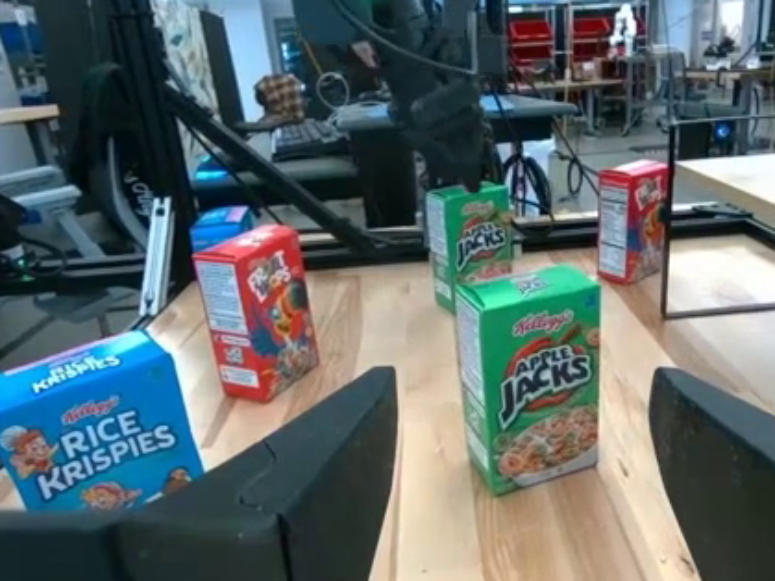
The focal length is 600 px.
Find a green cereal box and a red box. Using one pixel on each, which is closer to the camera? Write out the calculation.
Green cereal box: at (528, 315), depth ≈ 31.7 cm
Red box: at (252, 285), depth ≈ 44.0 cm
Compare the depths: 31.7 < 44.0
Closer: green cereal box
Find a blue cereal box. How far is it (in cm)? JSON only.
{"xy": [87, 419], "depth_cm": 26.5}
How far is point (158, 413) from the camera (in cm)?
28.5
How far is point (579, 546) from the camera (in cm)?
30.9
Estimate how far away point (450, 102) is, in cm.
49.2
